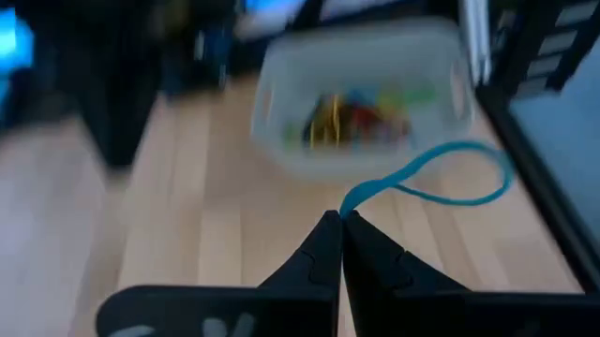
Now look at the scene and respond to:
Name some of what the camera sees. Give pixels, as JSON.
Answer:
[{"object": "light blue band", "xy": [433, 176]}]

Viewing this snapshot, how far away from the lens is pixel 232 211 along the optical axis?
338mm

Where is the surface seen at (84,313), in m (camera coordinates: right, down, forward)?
(-0.229, 0.149, 0.315)

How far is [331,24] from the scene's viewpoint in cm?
39.9

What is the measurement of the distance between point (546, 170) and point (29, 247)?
58.6cm

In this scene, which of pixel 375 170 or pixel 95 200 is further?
pixel 95 200

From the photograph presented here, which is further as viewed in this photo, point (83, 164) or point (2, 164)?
point (2, 164)

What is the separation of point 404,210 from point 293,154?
122 millimetres

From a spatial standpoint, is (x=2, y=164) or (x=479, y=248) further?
(x=2, y=164)

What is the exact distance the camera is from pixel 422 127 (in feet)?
1.103

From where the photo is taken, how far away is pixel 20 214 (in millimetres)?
405

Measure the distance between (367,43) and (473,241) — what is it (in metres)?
0.228

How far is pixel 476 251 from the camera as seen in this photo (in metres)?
0.267

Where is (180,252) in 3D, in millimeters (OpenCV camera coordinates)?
(-132, 87, 327)

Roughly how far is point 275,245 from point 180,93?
28.9 centimetres

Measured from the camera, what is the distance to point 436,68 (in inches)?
13.01

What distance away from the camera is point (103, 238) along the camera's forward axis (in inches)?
14.07

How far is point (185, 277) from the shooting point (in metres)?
0.312
